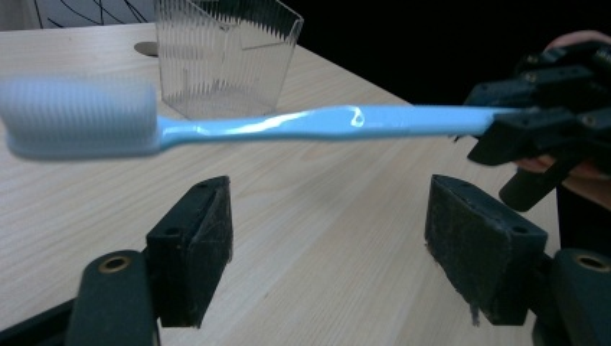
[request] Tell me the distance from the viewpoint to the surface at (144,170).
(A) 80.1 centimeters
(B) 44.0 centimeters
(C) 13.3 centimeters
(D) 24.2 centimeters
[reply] (D) 24.2 centimeters
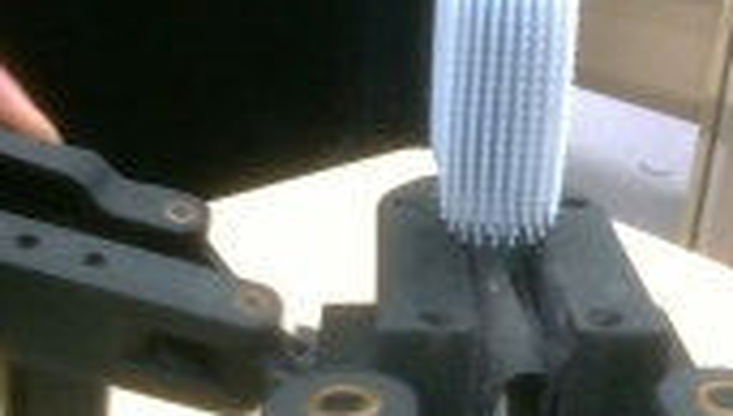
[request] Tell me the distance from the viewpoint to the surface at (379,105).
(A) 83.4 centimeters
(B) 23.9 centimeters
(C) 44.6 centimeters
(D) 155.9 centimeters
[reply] (D) 155.9 centimeters
